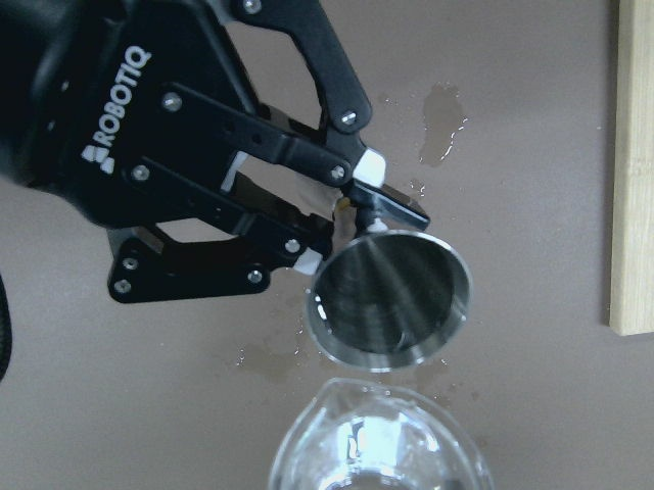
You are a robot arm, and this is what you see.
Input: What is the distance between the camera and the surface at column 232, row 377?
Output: 0.432 m
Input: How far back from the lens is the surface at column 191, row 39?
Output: 0.135 m
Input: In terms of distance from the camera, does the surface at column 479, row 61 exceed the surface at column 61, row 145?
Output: yes
